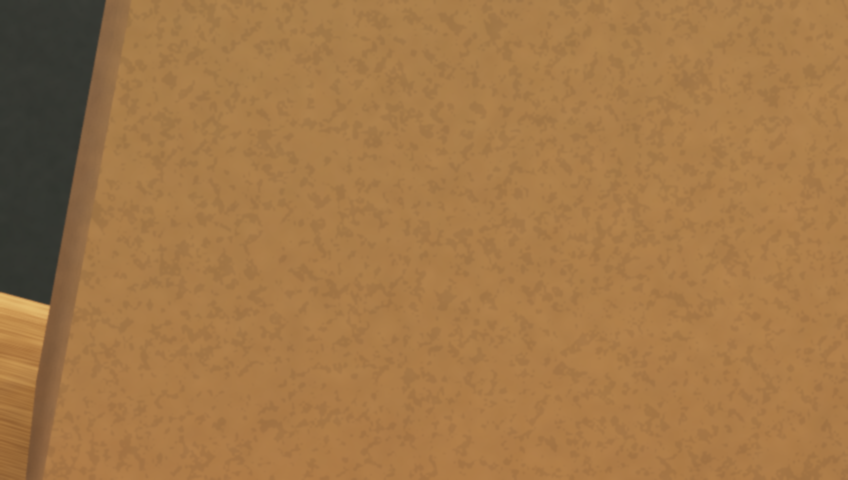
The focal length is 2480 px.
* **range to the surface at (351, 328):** 585 mm
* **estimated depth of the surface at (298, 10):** 572 mm
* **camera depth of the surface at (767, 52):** 588 mm
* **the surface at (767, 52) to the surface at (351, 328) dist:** 118 mm
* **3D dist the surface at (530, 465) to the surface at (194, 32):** 131 mm
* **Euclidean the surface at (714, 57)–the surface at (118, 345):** 156 mm
